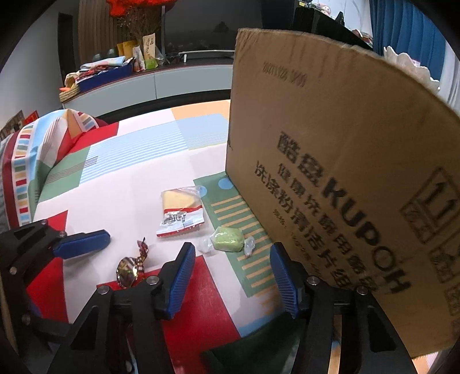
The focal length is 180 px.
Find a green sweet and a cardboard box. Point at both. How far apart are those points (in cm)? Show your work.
Green sweet: at (227, 239), depth ≈ 14.1 cm
Cardboard box: at (344, 155), depth ≈ 5.9 cm
Gap in the image plane ≈ 7.0 cm
Depth gap = 14.1 - 5.9 = 8.2 cm
Total distance = √(gap in the image plane² + depth gap²) = √(7.0² + 8.2²) = 10.8 cm
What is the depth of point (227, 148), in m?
0.165
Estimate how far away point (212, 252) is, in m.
0.143
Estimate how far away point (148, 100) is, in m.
0.934
